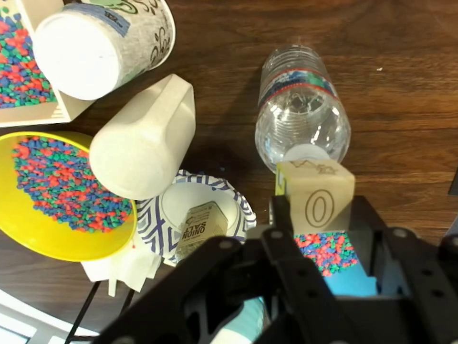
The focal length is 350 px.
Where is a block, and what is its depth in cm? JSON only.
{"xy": [314, 182], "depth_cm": 15.5}
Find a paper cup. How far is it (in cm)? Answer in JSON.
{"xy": [107, 39], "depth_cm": 24.3}
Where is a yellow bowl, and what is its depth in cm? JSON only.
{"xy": [45, 235], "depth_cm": 43.5}
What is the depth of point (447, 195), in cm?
43.6
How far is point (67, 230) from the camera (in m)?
0.448
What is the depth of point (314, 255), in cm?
47.8
